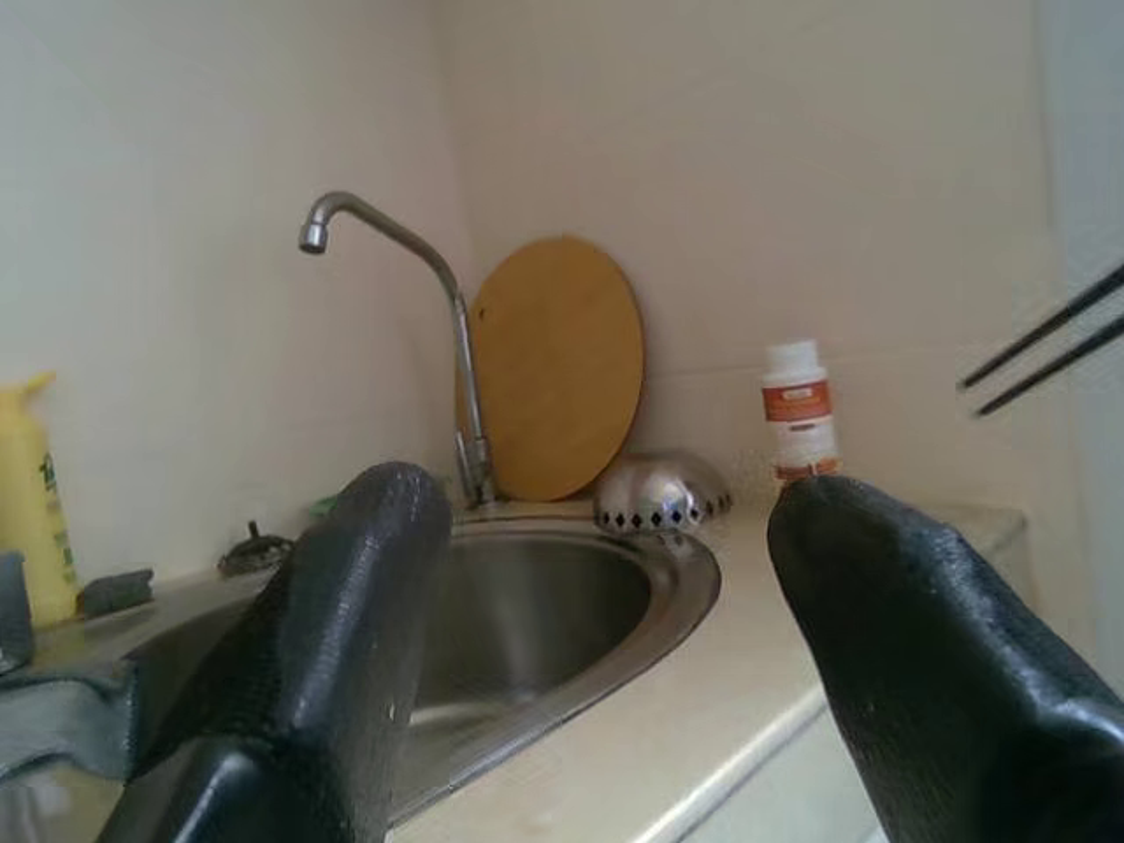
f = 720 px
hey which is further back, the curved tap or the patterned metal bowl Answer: the curved tap
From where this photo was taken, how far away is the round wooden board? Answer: 80.0 cm
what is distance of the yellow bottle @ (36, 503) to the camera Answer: 56.9 cm
